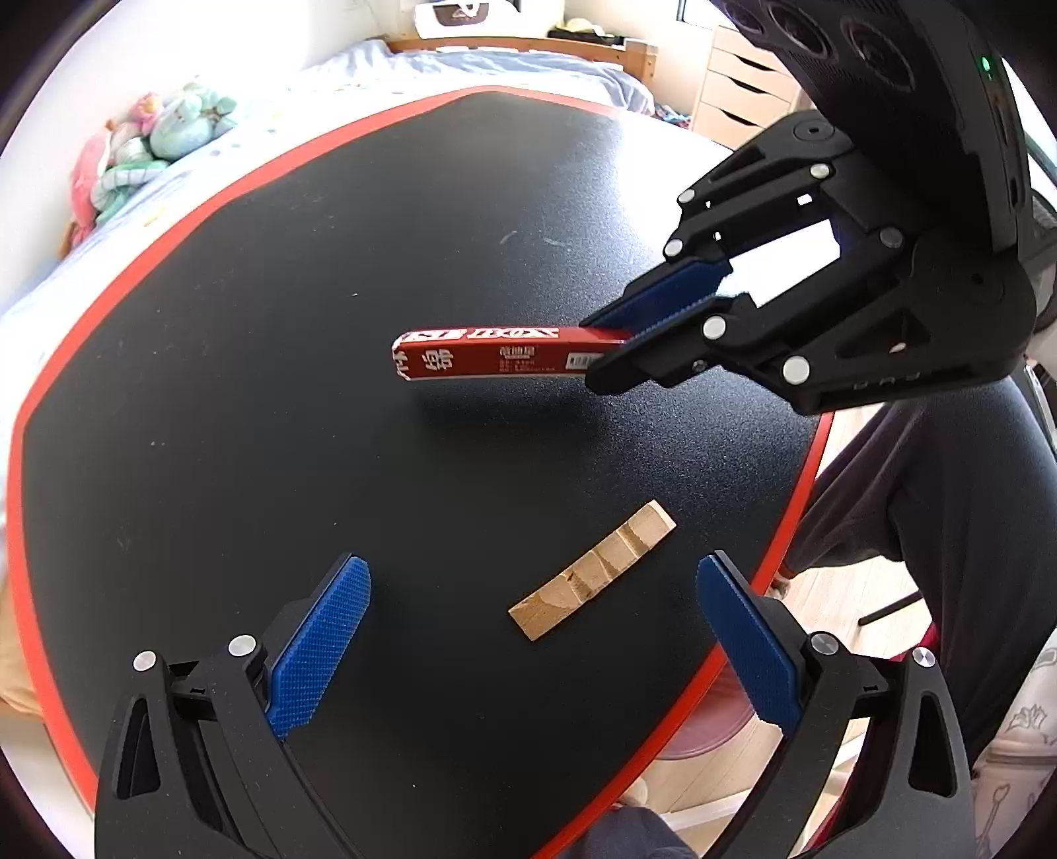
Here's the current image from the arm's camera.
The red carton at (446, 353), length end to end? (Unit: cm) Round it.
around 7 centimetres
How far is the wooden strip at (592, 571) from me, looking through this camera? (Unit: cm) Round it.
around 12 centimetres
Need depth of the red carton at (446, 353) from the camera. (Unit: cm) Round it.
around 12 centimetres
